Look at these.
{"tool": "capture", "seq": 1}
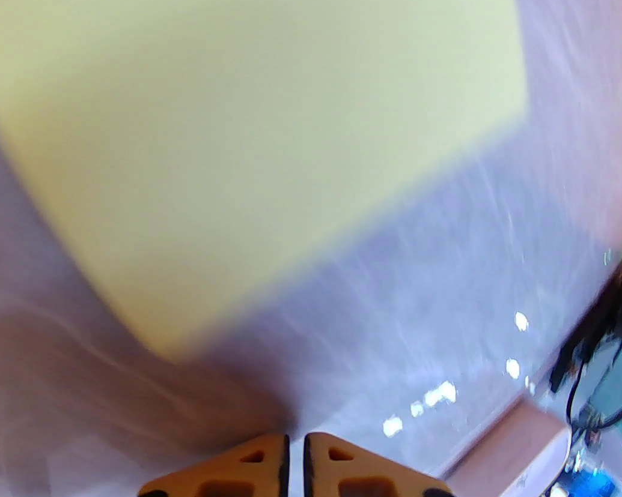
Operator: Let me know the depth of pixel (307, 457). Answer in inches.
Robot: 3.2
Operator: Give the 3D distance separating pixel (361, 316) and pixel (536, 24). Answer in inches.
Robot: 3.3
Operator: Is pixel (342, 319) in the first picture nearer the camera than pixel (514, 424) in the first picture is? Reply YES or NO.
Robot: YES
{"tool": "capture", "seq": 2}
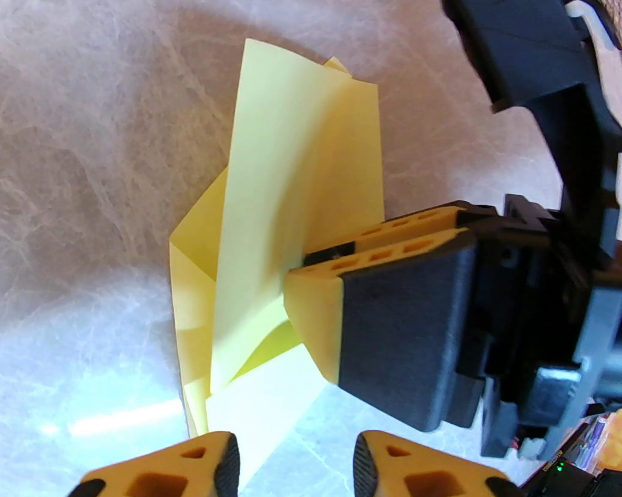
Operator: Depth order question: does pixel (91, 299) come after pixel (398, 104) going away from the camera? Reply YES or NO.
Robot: NO
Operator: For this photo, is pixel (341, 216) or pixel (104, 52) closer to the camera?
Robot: pixel (104, 52)
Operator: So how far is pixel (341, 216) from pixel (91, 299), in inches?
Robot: 4.1
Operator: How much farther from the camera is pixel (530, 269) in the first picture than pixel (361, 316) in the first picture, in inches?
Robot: 1.6
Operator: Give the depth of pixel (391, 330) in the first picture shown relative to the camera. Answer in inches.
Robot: 3.6
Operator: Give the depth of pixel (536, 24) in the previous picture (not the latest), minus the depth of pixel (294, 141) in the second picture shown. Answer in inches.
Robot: -2.7
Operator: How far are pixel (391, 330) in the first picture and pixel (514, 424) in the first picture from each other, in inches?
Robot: 6.9
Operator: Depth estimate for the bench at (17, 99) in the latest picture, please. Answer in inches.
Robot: 4.0
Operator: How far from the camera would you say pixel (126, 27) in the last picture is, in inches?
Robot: 4.6
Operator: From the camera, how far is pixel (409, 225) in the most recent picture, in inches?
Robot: 5.8
